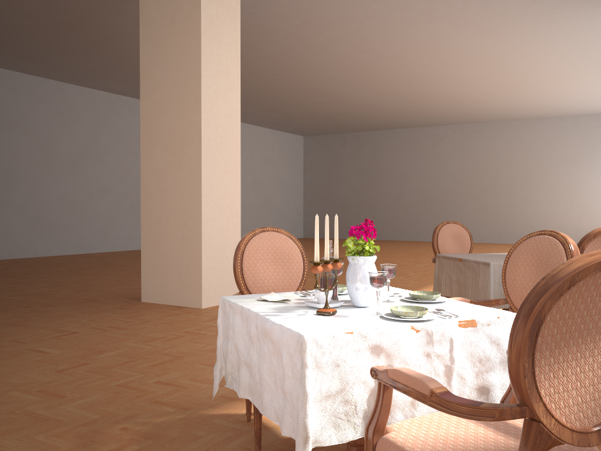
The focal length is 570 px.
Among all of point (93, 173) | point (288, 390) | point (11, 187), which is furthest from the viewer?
point (93, 173)

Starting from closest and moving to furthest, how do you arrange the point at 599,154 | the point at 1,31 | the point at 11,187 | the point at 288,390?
the point at 288,390, the point at 1,31, the point at 11,187, the point at 599,154

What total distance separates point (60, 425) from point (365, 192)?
1874 centimetres

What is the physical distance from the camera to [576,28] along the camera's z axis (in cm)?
912

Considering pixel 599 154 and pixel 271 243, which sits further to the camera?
pixel 599 154

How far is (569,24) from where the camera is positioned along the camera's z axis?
8.93 m

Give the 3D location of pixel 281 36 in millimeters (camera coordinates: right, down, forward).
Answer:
(-319, -3219, 9635)

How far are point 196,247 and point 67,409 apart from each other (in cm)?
312

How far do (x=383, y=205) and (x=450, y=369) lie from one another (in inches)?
752

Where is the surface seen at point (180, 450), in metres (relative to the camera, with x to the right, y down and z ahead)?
(-0.51, 0.95, 2.39)

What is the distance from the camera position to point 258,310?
6.14 feet

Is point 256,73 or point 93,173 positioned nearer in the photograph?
point 256,73

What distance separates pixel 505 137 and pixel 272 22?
11.7 m

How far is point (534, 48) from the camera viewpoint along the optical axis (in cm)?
1027

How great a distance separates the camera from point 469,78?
12599 mm

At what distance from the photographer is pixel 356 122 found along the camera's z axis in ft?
61.4

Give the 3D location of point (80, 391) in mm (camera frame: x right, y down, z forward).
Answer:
(-1230, 929, 3186)

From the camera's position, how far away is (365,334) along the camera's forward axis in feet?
5.17

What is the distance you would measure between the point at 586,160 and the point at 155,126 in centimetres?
1497

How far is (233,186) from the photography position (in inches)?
249

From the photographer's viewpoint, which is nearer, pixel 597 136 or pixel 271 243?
pixel 271 243

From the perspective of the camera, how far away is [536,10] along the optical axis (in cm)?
833

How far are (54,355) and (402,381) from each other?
10.9ft
